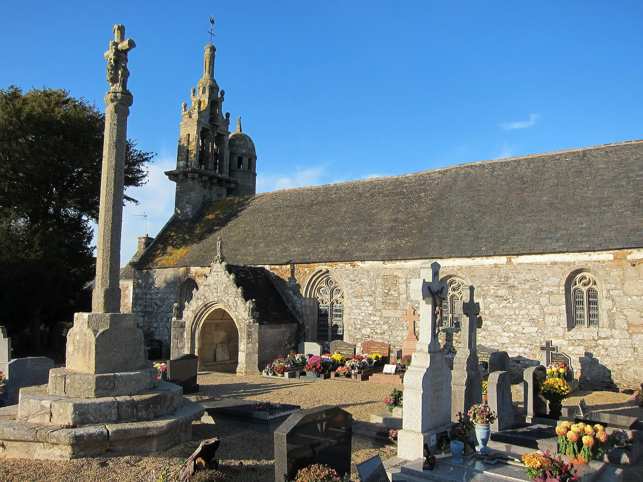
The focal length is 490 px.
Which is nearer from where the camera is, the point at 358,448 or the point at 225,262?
the point at 358,448

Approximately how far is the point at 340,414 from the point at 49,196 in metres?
24.3

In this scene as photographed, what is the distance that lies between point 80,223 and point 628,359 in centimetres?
2589

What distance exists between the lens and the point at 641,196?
632 inches

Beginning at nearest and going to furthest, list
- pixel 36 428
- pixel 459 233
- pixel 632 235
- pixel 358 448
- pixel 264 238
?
pixel 36 428, pixel 358 448, pixel 632 235, pixel 459 233, pixel 264 238

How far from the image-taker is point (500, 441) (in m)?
8.20

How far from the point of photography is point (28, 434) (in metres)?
6.36

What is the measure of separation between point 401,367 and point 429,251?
433 cm

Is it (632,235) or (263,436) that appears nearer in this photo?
(263,436)

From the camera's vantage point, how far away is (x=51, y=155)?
24.6 m

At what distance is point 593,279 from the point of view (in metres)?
15.3

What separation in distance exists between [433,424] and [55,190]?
2490 centimetres

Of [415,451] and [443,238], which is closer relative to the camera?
[415,451]

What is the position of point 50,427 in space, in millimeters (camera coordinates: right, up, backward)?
(-3525, -2434, -6418)

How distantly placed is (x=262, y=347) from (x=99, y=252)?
11135mm

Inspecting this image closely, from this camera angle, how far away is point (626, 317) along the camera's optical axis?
14.6 metres

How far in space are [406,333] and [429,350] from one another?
1037 cm

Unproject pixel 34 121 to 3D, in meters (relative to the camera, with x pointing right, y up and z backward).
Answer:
(-14.21, 5.89, -24.38)

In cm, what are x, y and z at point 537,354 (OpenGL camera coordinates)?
(683, -360, -1558)

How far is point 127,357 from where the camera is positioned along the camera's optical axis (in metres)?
7.32

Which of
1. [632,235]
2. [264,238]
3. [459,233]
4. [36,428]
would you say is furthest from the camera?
[264,238]

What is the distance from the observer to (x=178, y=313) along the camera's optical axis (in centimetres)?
2177

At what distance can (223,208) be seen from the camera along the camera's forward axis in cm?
2762
